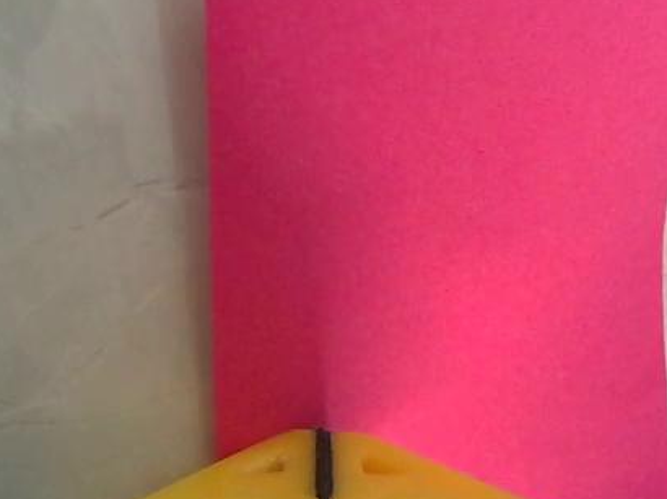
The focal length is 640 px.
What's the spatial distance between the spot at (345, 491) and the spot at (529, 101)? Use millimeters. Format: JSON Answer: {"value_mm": 59}
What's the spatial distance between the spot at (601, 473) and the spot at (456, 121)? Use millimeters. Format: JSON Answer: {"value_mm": 99}
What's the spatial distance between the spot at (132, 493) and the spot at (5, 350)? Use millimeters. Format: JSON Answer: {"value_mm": 27}
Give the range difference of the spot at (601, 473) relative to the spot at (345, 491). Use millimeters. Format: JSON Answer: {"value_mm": 71}
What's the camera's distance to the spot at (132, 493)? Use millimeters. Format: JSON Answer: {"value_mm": 80}
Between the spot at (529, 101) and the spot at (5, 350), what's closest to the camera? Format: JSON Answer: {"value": "spot at (5, 350)"}
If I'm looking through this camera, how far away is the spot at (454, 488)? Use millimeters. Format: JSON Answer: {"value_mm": 74}
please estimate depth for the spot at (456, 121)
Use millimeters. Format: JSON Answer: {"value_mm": 86}
